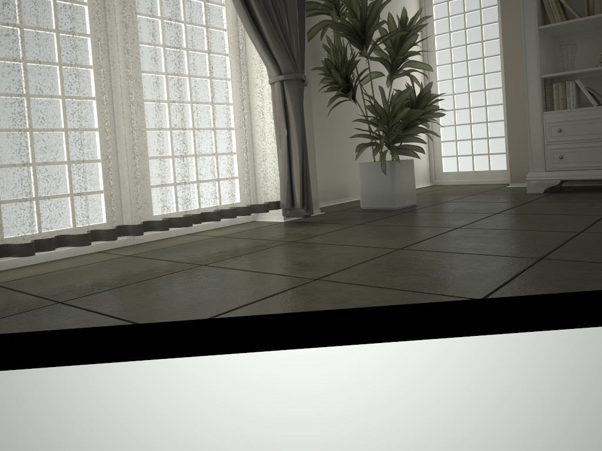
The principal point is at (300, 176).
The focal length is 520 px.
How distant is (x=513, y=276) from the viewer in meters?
1.67

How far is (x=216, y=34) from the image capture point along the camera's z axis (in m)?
3.08

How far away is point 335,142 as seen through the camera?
14.9ft

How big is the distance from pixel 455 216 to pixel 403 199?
28.2 inches

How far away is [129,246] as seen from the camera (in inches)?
115

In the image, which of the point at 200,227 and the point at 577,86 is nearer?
the point at 200,227

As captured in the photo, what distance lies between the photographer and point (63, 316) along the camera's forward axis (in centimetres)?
157

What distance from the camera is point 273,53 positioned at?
3.14 metres

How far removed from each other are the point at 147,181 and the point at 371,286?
59.7 inches

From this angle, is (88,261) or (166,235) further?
(166,235)

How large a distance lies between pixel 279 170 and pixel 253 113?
41cm

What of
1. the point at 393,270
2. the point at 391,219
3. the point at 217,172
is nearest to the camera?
the point at 393,270

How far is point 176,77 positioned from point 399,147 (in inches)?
69.9

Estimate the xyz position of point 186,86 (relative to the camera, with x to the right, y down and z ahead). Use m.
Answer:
(-0.64, -0.50, 2.91)

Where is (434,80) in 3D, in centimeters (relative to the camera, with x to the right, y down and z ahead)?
(149, -108, 581)

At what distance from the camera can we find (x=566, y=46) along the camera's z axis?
164 inches

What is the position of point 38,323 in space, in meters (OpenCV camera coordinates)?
(-0.77, 0.43, 1.52)

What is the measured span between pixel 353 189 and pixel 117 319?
3.40 m

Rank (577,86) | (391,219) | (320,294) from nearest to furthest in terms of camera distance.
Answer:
(320,294)
(391,219)
(577,86)

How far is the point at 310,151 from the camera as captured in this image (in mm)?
3794

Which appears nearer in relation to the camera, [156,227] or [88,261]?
[88,261]

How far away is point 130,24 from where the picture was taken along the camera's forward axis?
8.75 ft

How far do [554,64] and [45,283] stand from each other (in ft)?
14.0
